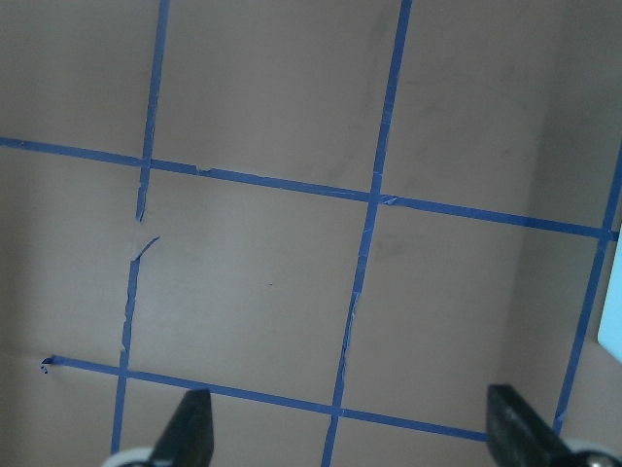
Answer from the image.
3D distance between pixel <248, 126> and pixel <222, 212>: 95 mm
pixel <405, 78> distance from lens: 454 mm
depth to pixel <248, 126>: 471 mm
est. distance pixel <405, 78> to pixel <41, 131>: 392 mm
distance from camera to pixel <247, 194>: 480 mm
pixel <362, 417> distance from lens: 503 mm
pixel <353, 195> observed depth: 473 mm
